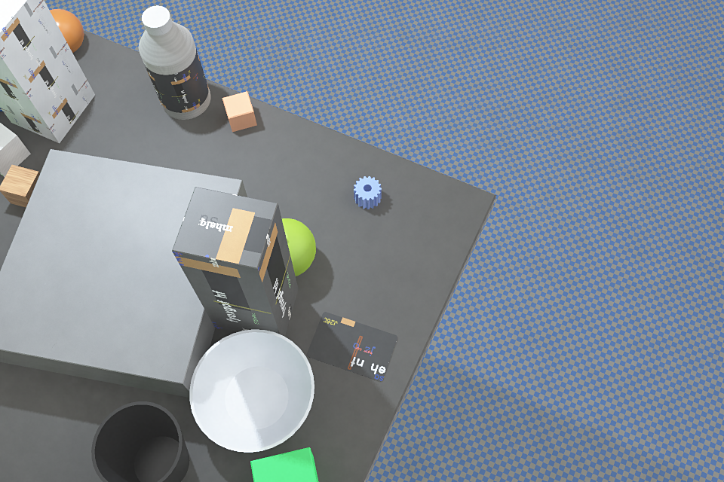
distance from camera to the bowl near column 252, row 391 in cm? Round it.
About 83 centimetres.
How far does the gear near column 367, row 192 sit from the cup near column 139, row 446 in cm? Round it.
About 36 centimetres.
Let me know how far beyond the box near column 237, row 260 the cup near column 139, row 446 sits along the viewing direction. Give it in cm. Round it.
About 13 centimetres.
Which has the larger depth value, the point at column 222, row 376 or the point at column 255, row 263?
The point at column 222, row 376.
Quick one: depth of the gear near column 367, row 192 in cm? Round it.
About 91 centimetres.
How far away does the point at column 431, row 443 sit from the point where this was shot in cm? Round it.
About 157 centimetres.
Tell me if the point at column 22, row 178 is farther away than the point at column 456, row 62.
Nope.
